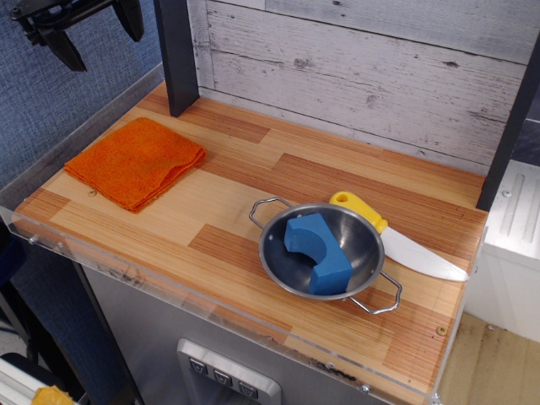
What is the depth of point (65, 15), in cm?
40.0
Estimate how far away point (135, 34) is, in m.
0.438
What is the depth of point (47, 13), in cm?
40.4
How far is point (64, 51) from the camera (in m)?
0.409
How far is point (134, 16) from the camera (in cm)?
42.4
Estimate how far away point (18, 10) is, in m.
0.381
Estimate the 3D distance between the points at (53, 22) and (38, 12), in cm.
1.8
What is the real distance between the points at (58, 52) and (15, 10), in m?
0.041
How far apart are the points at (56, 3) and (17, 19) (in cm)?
3.1
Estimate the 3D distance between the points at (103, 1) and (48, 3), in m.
0.043
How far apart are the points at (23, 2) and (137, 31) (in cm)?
8.9
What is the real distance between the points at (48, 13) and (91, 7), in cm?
3.4
